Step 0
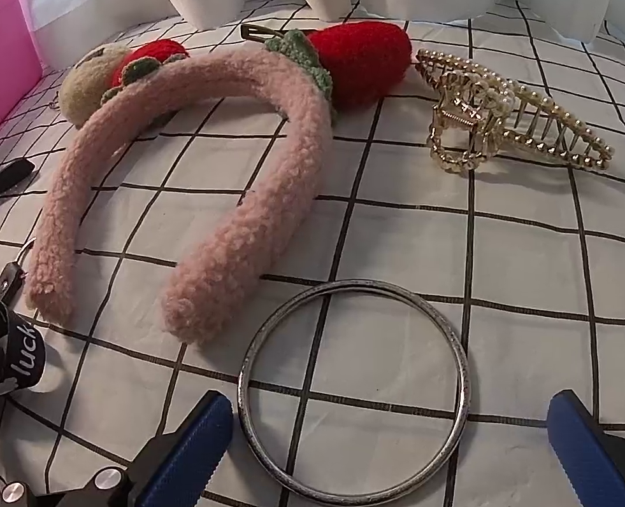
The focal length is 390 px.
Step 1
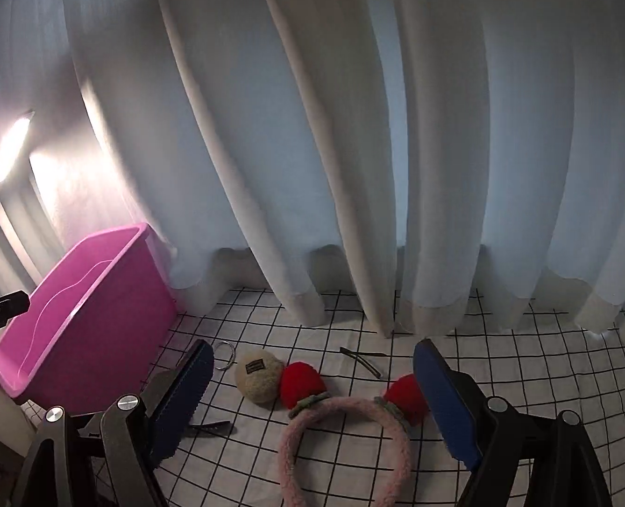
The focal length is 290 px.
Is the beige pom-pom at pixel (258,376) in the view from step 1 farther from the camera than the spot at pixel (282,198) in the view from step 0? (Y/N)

Y

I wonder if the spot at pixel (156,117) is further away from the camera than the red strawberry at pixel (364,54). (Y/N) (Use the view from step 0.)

Y

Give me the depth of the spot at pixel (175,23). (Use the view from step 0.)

approx. 34.3 cm

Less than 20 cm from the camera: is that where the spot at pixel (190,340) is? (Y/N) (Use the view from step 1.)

N

